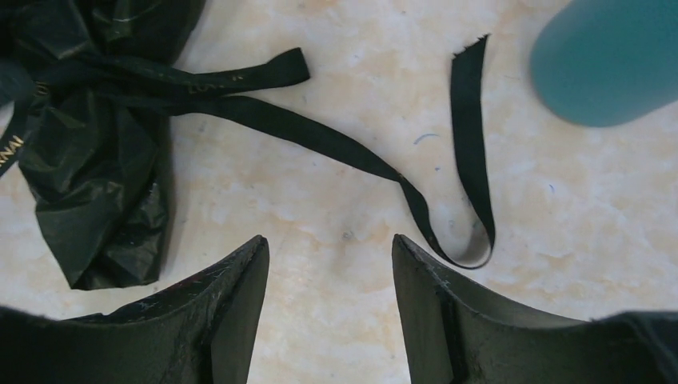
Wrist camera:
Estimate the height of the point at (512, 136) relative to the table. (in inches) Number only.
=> 0.0
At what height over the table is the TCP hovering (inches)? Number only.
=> 5.2
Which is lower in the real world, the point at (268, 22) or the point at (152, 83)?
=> point at (268, 22)
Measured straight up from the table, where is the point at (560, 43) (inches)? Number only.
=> 1.8
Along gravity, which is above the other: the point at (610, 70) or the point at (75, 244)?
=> point at (610, 70)
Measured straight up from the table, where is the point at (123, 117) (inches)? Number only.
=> 2.0
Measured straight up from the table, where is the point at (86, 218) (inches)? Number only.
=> 1.6
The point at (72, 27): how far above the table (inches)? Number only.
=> 2.1
